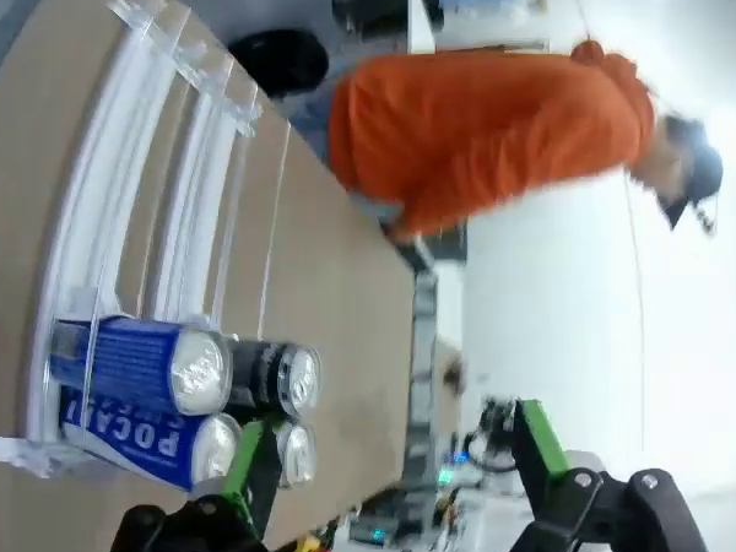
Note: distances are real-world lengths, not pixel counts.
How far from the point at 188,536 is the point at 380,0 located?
2.45 metres

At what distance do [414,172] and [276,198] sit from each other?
435 millimetres

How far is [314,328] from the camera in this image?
684 mm

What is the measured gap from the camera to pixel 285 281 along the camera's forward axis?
60.2 cm

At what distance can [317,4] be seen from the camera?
2095mm

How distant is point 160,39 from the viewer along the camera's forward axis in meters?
0.36

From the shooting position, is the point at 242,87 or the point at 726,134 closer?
the point at 242,87

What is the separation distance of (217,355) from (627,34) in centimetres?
535.4

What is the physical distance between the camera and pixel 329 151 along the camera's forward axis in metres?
0.97

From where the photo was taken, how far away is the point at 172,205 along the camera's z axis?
0.39m

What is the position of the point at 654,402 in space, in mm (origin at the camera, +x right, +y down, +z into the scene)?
(2460, 1070, 3152)

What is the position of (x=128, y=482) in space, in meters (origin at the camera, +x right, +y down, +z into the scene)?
(-0.209, 0.175, 0.315)

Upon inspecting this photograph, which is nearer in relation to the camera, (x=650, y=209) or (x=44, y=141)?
(x=44, y=141)

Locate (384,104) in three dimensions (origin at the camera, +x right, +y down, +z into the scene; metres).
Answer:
(0.033, -0.360, 0.887)

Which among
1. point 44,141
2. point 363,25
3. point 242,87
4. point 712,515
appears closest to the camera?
point 44,141

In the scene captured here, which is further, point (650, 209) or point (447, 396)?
point (650, 209)

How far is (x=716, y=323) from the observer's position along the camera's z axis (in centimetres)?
308.1

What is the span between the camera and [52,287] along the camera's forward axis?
0.856 feet

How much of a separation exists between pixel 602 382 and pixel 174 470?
3.92m

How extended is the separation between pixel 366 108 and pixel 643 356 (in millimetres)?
3551

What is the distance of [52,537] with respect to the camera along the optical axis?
0.23 m

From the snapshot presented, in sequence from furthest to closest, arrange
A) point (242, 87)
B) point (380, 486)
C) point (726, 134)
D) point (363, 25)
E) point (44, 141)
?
point (726, 134), point (363, 25), point (380, 486), point (242, 87), point (44, 141)

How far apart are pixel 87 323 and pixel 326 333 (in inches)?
19.86
